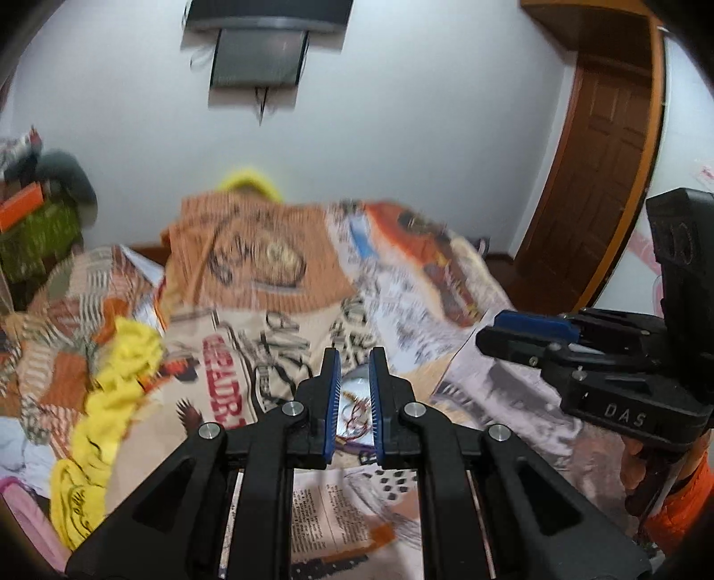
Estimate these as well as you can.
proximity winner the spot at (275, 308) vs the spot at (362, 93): the spot at (275, 308)
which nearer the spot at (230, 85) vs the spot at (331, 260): the spot at (331, 260)
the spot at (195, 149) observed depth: 100.4 centimetres
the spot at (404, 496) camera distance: 19.9 centimetres
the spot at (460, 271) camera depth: 65.5 centimetres
